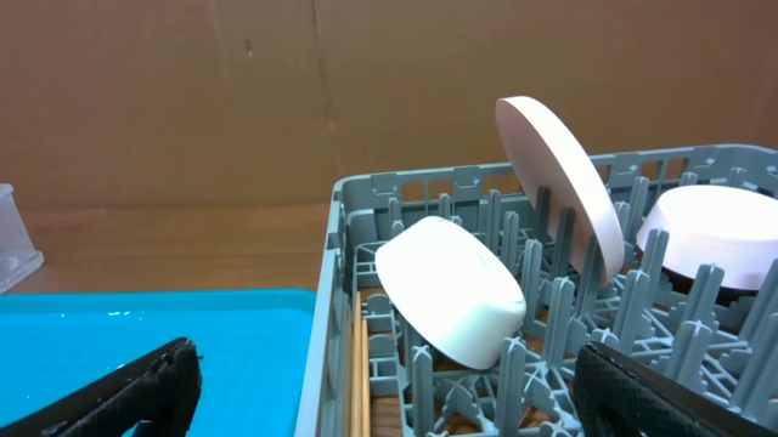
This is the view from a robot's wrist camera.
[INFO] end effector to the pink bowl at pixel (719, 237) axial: 0.206m
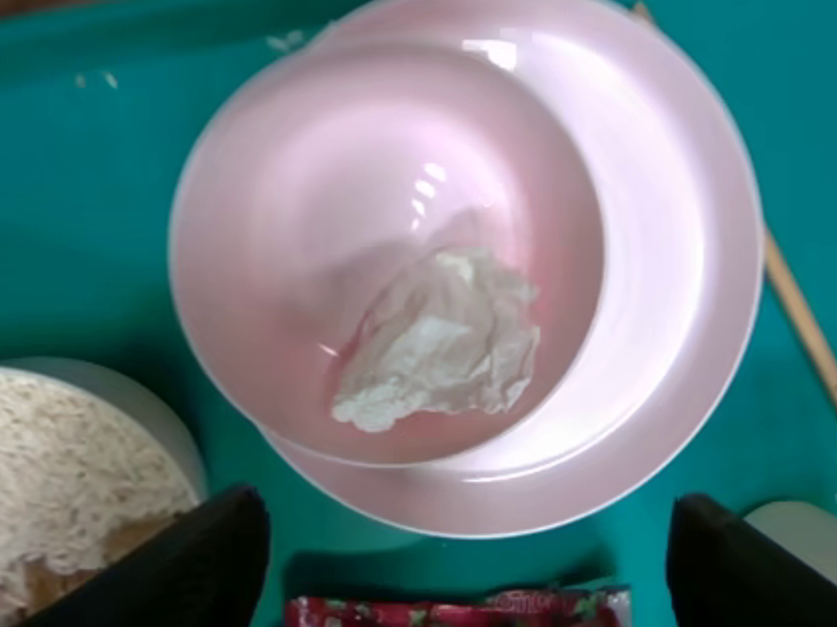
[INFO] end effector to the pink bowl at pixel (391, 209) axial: 0.138m
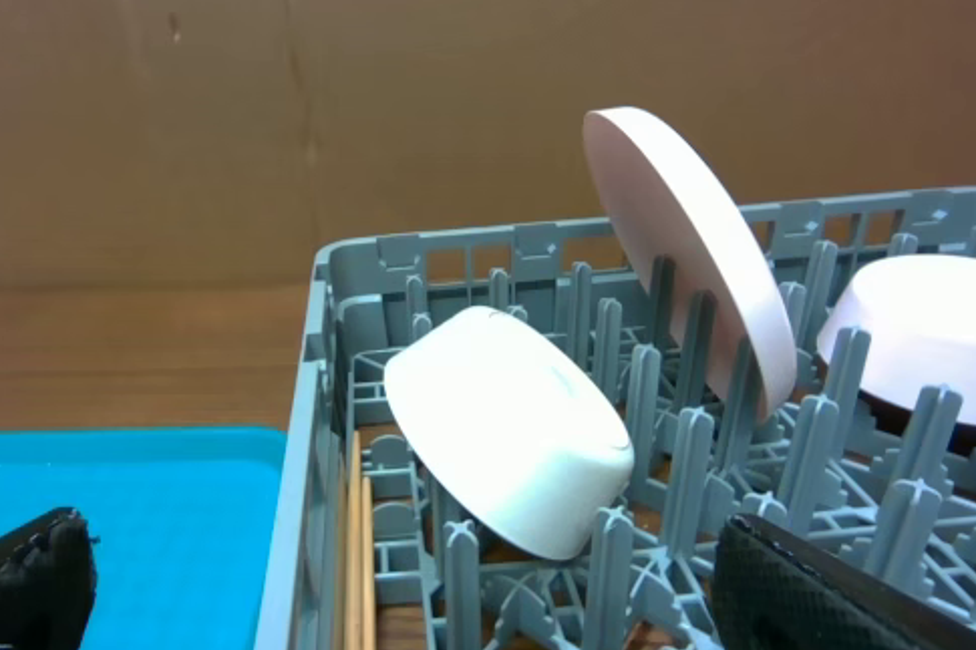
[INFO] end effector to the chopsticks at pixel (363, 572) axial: 0.140m
